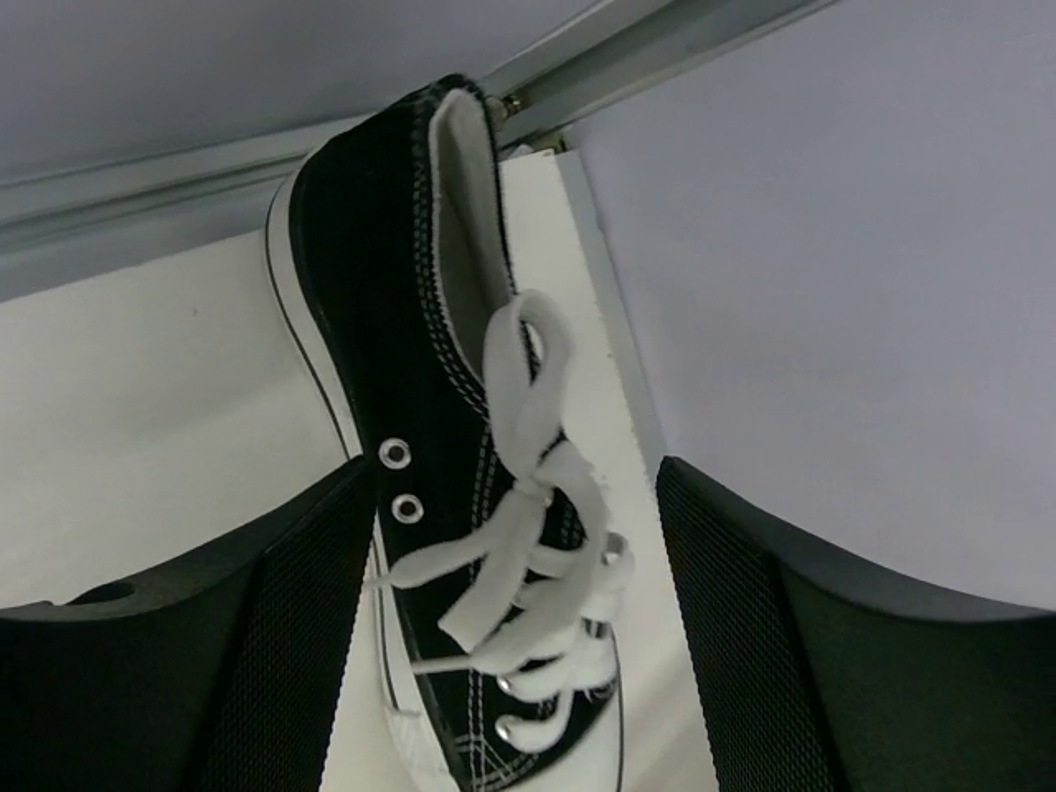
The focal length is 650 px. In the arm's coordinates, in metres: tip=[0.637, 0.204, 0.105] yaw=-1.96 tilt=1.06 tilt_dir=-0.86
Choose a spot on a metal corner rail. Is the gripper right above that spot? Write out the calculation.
Metal corner rail: at (660, 50)
Where the gripper would land: (454, 470)
Offset right in the image: about 0.088 m
Offset up in the image: about 0.143 m
Image right, in the arm's axes = (cos(yaw), sin(yaw)) = (cos(-1.96), sin(-1.96)) = (-0.379, -0.925)
Image up, in the arm's axes = (-sin(yaw), cos(yaw)) = (0.925, -0.379)
Move = offset right * image right + offset up * image up = 0.088 * (-0.379, -0.925) + 0.143 * (0.925, -0.379) = (0.099, -0.136) m
Target = tip + move = (0.637, 0.204) + (0.099, -0.136) = (0.736, 0.068) m
Length of the move = sqrt(0.099^2 + (-0.136)^2) = 0.168 m
Lined up (within 0.02 m)? 0.168 >= 0.02, so no
